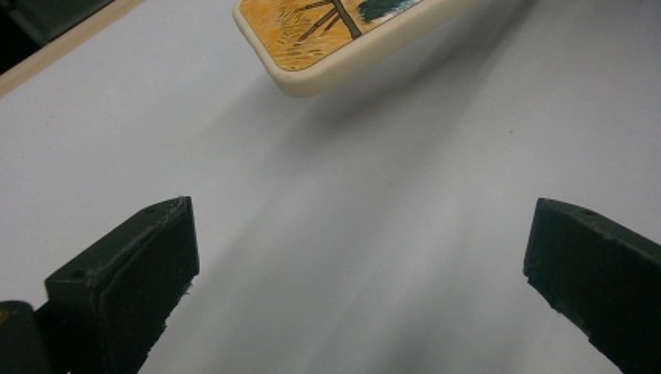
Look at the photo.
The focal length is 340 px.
Measured from the camera, the case at column 328, row 47 is 13.2 centimetres away.
In this photo, of the spot at pixel column 526, row 164 and the spot at pixel column 155, row 142, the one closer to the camera is the spot at pixel column 526, row 164.
Comparing the spot at pixel column 264, row 208 and the spot at pixel column 348, row 268, the more distant object is the spot at pixel column 264, row 208.
